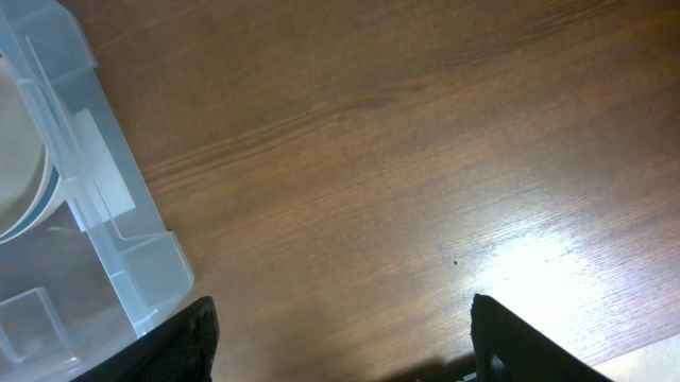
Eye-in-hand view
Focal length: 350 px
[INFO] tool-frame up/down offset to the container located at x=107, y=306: 22.0 cm down
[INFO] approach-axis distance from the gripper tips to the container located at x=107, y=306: 23.5 cm
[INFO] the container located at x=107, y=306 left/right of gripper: Left
